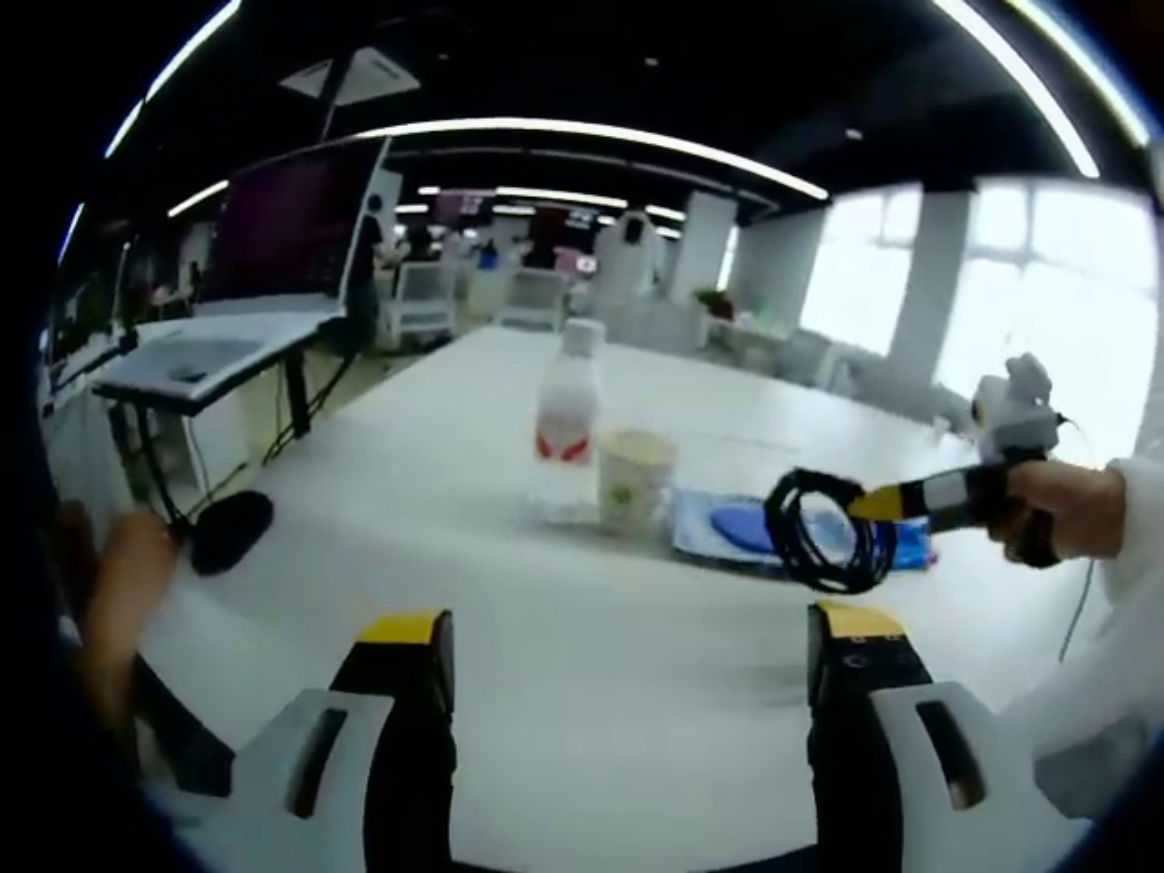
- the cup grip opening (mm): 61
- the cup span (mm): 96
- grip width for the bottle (mm): 47
